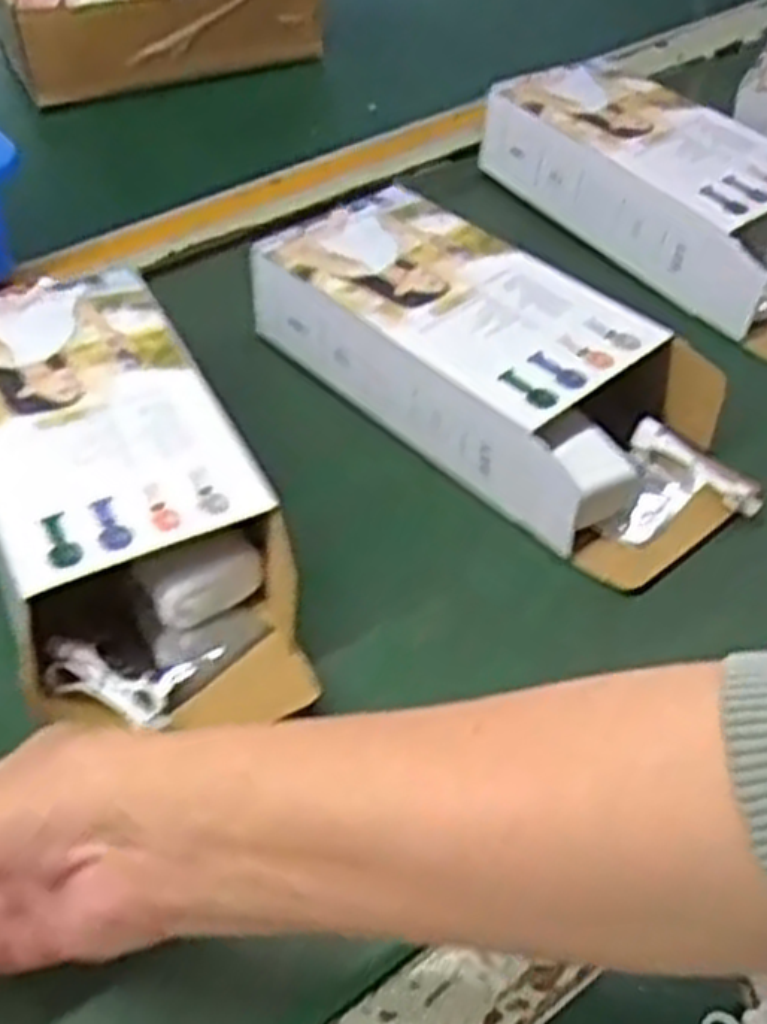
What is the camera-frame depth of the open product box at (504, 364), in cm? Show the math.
Opposite edges: (288, 226), (713, 535)
Physical size across the line of sight ≈ 25.1 cm
Size in pixels = √((713 - 288)² + (535 - 226)²) = 525 px
Focal length ≈ 1190 px
Distance from the camera = focal length · physical size / size in pixels = 1190 · 25.1 / 525 = 56.9 cm
